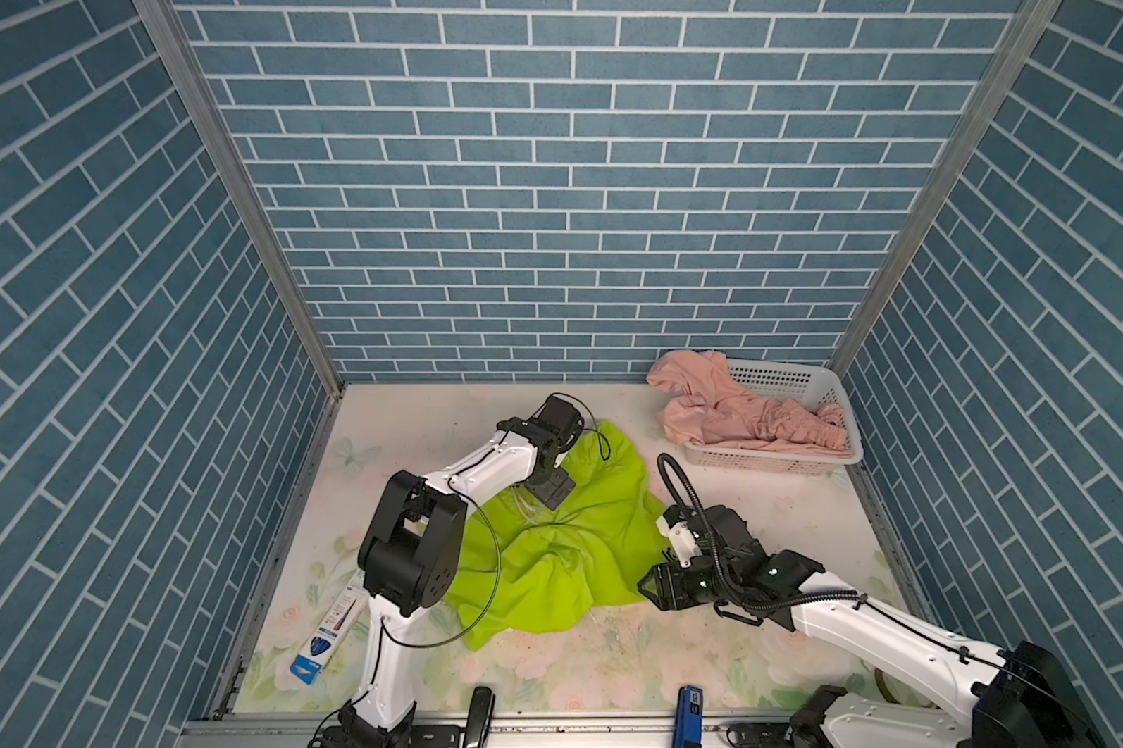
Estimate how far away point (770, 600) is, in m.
0.598
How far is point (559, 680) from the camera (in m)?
0.822
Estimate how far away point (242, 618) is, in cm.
93.0
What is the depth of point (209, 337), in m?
0.849
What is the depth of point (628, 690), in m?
0.811
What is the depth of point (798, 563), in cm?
61.5
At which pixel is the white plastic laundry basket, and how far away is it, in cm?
(817, 385), 114.9 cm
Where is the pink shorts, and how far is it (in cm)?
(699, 403), 110.2 cm
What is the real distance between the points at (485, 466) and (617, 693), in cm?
44.5
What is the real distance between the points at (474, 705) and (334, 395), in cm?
84.4
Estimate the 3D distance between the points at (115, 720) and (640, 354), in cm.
109.0
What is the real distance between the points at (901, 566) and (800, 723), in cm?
48.7
